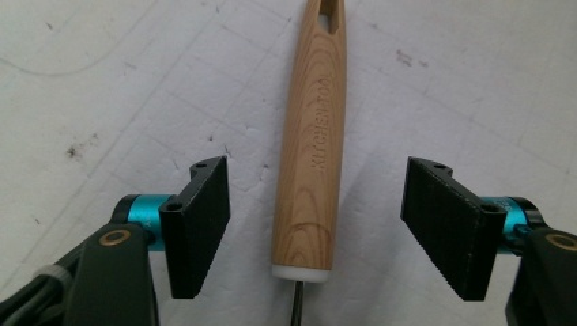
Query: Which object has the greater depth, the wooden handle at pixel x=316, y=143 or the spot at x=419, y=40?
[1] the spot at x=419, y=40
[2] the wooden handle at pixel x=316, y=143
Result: 1
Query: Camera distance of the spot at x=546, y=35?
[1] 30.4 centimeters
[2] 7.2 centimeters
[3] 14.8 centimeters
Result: 3
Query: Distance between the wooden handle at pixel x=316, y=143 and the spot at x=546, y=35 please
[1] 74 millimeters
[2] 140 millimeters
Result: 2
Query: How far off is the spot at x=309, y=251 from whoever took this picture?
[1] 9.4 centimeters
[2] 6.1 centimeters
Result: 1
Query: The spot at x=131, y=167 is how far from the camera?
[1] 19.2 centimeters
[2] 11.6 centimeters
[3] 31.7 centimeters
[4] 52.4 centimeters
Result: 2
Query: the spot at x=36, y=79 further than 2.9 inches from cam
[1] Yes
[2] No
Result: 1
